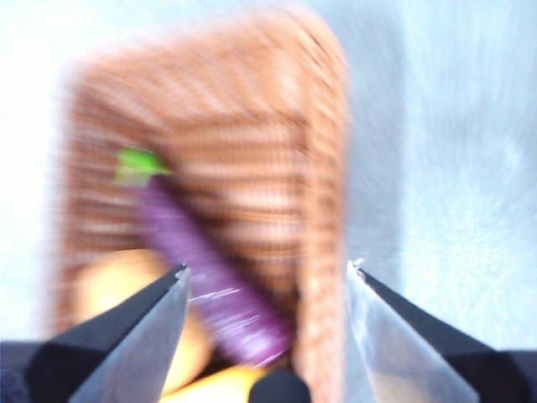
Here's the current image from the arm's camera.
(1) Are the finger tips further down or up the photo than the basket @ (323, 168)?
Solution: down
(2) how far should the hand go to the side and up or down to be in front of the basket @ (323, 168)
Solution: 23 mm to the right, 22 mm up
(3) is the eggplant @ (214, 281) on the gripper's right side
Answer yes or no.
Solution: no
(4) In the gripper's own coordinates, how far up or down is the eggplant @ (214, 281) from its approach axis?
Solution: 47 mm down
